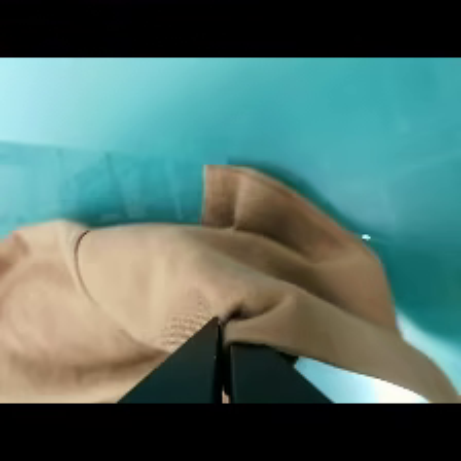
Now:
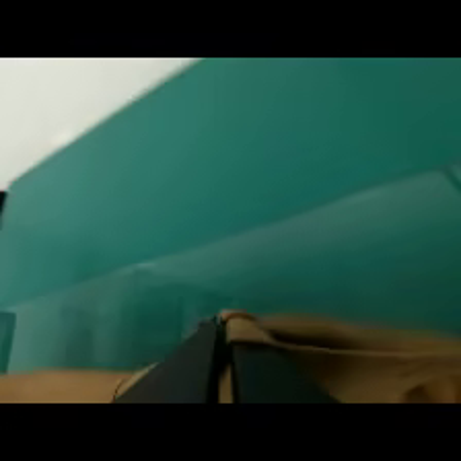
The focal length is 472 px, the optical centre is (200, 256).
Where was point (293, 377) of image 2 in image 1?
on the gripper
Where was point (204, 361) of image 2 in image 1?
on the gripper
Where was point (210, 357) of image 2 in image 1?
on the gripper
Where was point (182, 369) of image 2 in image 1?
on the gripper
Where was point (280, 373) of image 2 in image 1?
on the gripper
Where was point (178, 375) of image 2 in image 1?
on the gripper
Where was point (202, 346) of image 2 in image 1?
on the gripper
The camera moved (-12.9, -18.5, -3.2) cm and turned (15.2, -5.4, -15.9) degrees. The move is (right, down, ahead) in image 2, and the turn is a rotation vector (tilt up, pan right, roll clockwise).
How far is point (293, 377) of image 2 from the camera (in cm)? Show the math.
In image 1: it moves with the camera, so can't triangulate
Depth by eye ~ 11.6 cm
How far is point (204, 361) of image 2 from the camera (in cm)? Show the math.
In image 1: it moves with the camera, so can't triangulate
Depth by eye ~ 12.7 cm
